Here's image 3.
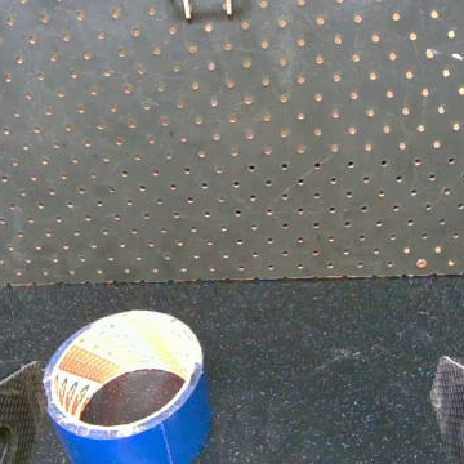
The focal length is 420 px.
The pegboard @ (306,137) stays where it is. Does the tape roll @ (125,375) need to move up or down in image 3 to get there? Up
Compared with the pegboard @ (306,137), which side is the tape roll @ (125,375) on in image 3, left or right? Left
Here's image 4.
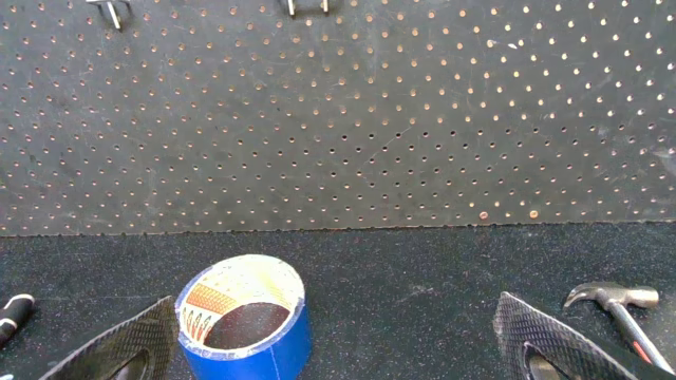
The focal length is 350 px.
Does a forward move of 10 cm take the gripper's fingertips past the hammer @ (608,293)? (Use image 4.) Nope
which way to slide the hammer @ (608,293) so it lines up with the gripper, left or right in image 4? Left
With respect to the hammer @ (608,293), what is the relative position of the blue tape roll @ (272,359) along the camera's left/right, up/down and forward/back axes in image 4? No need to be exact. Left 25 cm, down 3 cm, back 5 cm
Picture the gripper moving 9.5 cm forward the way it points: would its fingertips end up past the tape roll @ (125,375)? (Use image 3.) Nope
